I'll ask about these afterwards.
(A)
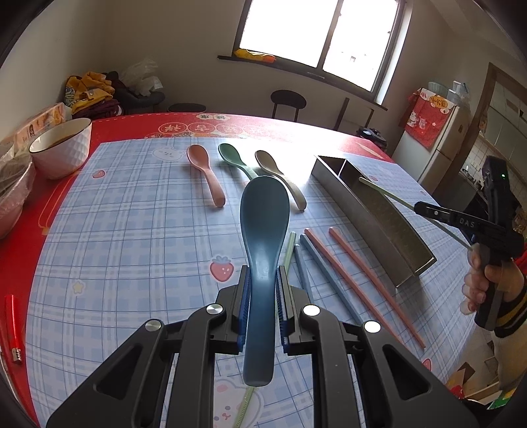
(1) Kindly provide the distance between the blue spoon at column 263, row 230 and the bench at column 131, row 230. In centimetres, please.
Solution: 16.5 cm
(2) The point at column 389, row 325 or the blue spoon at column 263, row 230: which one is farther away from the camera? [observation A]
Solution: the point at column 389, row 325
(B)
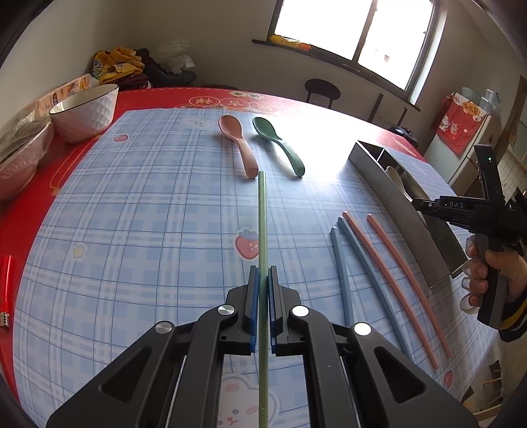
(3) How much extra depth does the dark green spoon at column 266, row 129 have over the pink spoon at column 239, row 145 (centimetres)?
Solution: 6.7 cm
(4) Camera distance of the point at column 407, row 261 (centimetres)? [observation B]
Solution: 20.4 cm
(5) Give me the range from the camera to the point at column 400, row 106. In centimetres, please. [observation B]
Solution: 123.9 cm
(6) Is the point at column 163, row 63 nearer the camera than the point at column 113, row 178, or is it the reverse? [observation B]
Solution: the point at column 113, row 178
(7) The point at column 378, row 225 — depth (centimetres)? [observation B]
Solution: 22.4 cm
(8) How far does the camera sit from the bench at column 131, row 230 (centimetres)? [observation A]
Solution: 20.2 cm
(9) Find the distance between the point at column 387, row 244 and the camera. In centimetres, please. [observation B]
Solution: 21.2 cm
